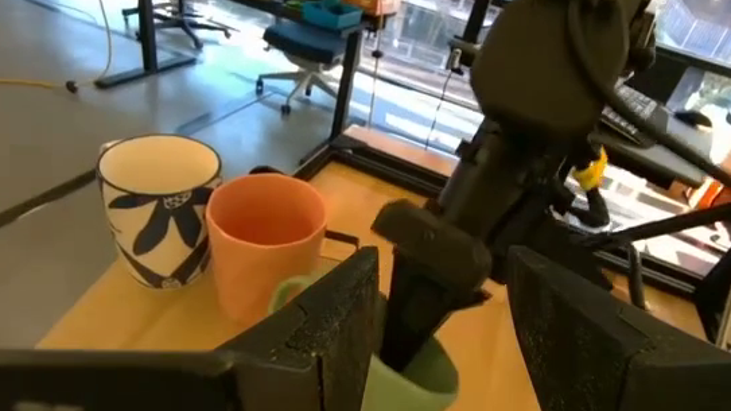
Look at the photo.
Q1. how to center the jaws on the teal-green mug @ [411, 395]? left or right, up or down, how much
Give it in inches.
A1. left: 0.2 inches, then down: 4.6 inches

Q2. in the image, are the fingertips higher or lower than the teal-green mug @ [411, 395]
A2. higher

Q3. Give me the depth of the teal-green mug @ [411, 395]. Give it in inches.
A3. 8.5 inches

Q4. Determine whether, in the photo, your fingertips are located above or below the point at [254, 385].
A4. above

